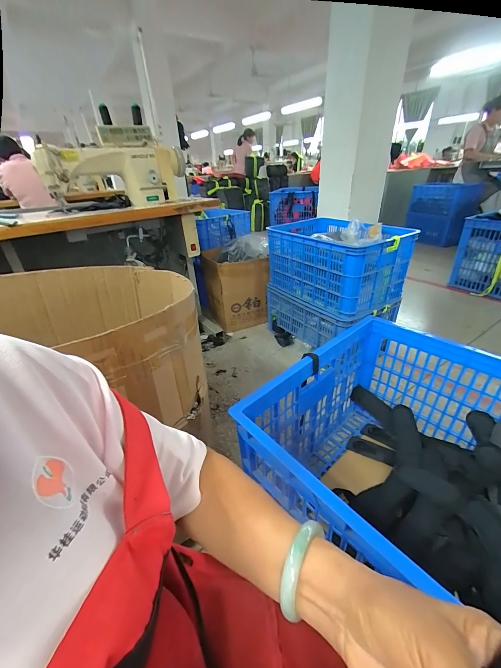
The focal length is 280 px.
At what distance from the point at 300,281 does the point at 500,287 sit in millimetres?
1463

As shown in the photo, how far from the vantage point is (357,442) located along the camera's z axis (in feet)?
3.133

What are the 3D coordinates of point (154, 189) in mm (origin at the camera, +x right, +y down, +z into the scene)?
(-419, -634, 1204)

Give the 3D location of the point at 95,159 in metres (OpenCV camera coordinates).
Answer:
(-0.640, -0.721, 1.138)

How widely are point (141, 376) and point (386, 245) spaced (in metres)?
1.011

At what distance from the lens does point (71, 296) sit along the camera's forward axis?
0.904 metres

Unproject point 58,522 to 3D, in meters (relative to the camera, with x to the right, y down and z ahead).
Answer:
(-0.116, 0.114, 0.166)

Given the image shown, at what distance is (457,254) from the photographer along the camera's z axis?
6.507 feet

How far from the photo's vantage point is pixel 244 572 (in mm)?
258

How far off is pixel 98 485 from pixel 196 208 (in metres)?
1.200

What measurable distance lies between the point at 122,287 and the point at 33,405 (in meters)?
0.810

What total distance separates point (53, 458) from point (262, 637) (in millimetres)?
284

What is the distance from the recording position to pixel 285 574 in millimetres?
222

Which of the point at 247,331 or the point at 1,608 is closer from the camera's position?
the point at 1,608

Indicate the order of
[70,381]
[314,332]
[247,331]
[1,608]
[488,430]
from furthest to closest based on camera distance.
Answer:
[247,331] > [314,332] > [488,430] > [70,381] > [1,608]

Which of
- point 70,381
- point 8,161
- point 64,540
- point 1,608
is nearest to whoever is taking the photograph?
point 1,608

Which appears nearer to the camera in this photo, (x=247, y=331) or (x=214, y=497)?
(x=214, y=497)

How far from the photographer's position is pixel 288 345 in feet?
4.900

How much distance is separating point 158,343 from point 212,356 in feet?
3.167

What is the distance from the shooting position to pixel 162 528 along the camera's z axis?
21.6cm

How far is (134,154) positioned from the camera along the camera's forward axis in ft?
3.715

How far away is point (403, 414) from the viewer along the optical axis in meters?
0.944

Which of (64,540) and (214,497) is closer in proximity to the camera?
(64,540)
